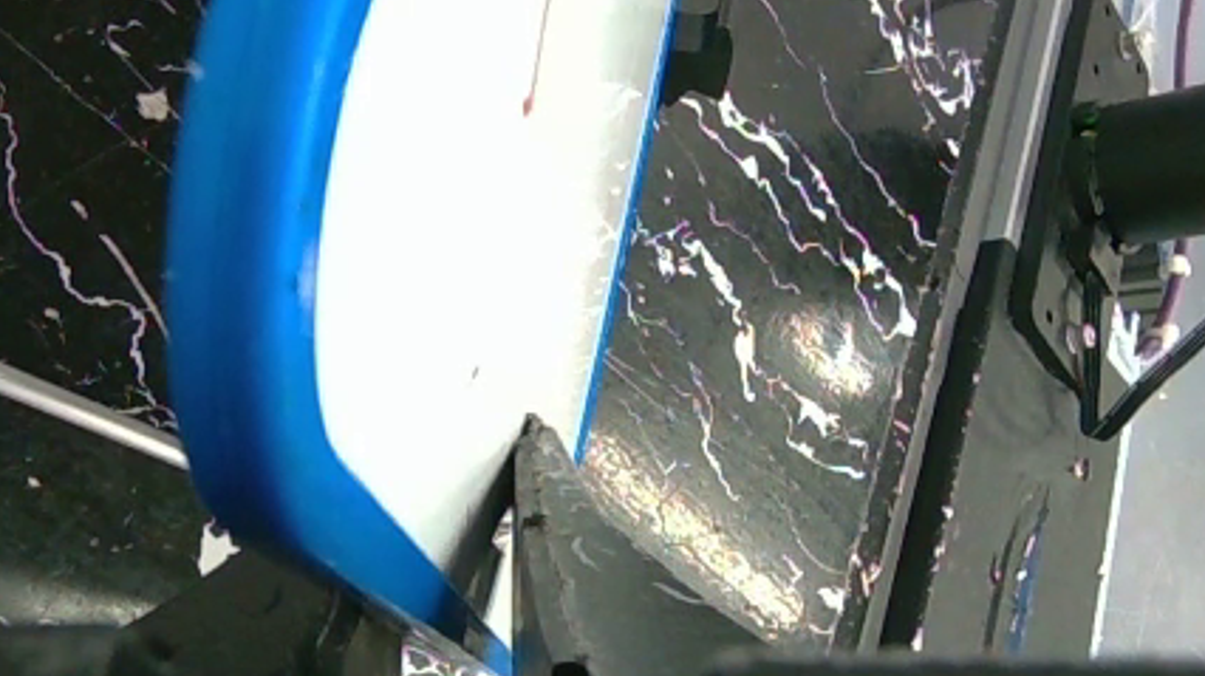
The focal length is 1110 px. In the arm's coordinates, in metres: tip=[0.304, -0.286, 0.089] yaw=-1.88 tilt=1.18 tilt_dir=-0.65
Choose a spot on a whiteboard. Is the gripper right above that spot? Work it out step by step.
Whiteboard: at (439, 244)
Going straight down, the gripper lands at: (189, 471)
Gap right in the picture ≈ -0.048 m, after correcting for the viewing angle (in raw pixels, the point is right of the landing spot)
Gap up in the picture ≈ 0.010 m
Picture right, in the arm's axes = (cos(yaw), sin(yaw)) = (cos(-1.88), sin(-1.88)) = (-0.304, -0.953)
Picture up, in the arm's axes = (-sin(yaw), cos(yaw)) = (0.953, -0.304)
Move = gap right * picture right + gap up * picture up = -0.048 * (-0.304, -0.953) + 0.010 * (0.953, -0.304) = (0.024, 0.043) m
New position = tip + move = (0.304, -0.286) + (0.024, 0.043) = (0.328, -0.243) m
Distance to move = sqrt(0.024^2 + 0.043^2) = 0.049 m
Lined up (within 0.02 m)? 0.049 >= 0.02, so no
